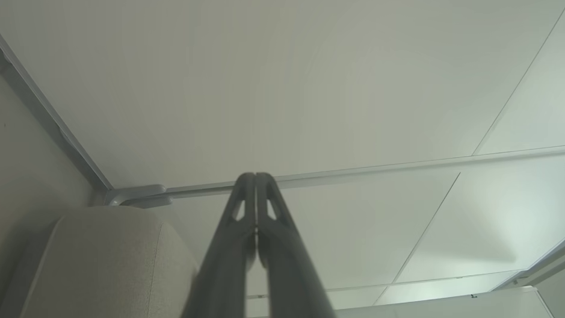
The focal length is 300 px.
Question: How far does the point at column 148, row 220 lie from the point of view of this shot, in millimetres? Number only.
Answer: 628

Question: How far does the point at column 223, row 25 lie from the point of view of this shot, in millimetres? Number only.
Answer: 574

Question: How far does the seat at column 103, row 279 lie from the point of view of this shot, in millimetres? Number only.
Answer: 499

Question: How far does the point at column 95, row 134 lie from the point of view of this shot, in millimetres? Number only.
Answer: 731

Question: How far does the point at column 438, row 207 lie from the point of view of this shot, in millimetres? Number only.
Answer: 1043

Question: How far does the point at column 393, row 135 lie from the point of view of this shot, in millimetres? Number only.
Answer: 857

